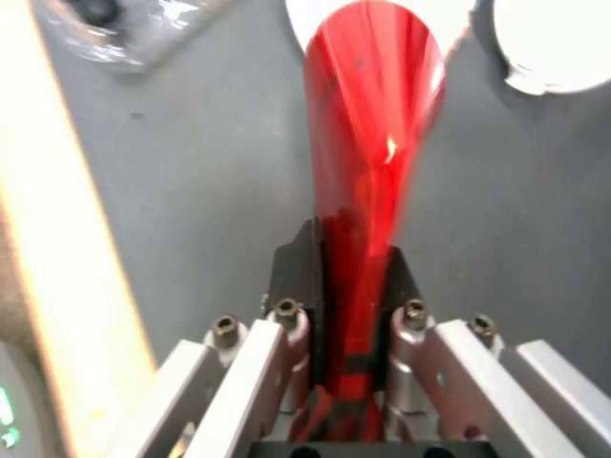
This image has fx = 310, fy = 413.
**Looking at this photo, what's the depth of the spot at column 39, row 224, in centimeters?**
13.0 cm.

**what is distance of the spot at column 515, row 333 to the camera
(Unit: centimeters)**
14.6 cm.

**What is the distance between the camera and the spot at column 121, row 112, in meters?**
0.152 m.

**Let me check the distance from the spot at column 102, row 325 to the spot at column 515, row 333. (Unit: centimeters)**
18.3 cm.

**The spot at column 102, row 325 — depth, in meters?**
0.122 m.

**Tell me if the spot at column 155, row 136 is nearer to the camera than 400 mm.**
Yes.

